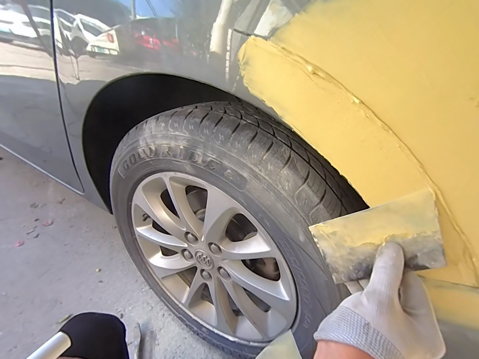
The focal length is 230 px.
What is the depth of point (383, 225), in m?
0.248
